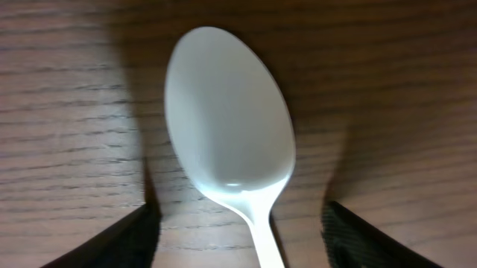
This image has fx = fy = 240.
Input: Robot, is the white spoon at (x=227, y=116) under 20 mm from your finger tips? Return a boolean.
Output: False
